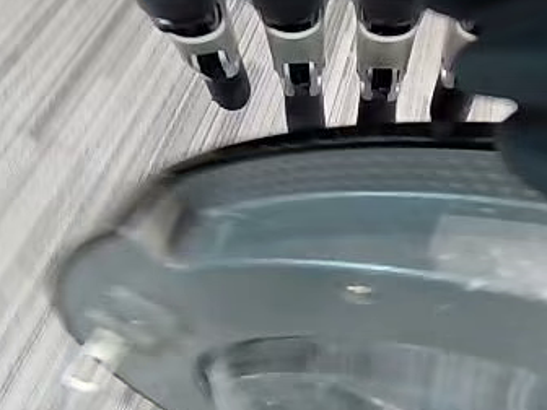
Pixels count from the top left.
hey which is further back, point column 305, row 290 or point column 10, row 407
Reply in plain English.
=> Of point column 305, row 290 and point column 10, row 407, the more remote from the camera is point column 10, row 407.
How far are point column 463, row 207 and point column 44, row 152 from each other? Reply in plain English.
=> The estimated distance from point column 44, row 152 to point column 463, row 207 is 57.1 cm.
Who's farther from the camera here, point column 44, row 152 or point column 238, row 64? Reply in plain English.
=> Comparing point column 44, row 152 with point column 238, row 64, the object at greater depth is point column 44, row 152.
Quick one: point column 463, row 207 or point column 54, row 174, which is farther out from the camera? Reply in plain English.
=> Between point column 463, row 207 and point column 54, row 174, the one that lies farther from the camera is point column 54, row 174.
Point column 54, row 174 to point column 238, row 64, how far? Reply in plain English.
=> distance from point column 54, row 174 to point column 238, row 64 is roughly 51.2 cm
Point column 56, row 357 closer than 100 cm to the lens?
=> yes
